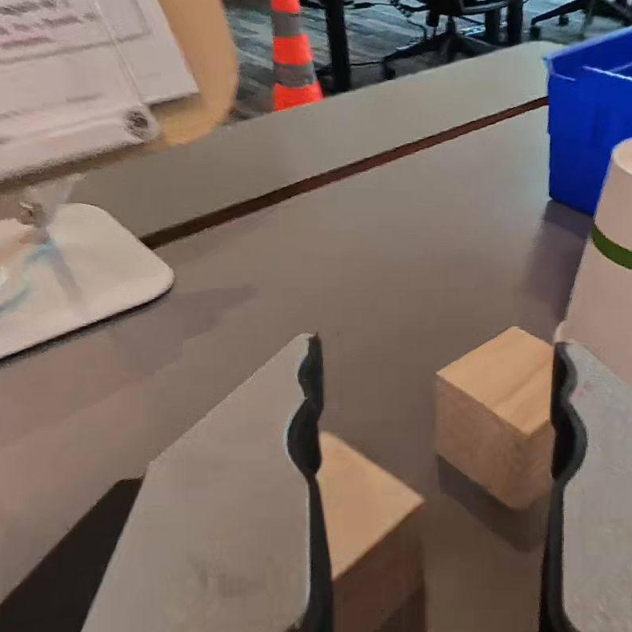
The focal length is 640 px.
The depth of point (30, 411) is 0.36m.
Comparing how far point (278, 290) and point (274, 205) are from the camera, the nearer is point (278, 290).
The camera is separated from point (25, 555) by 0.28m.
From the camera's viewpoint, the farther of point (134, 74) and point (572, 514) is point (134, 74).
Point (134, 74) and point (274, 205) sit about 0.18m from each other.
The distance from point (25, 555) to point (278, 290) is 0.21m.
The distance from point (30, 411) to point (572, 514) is 0.33m.
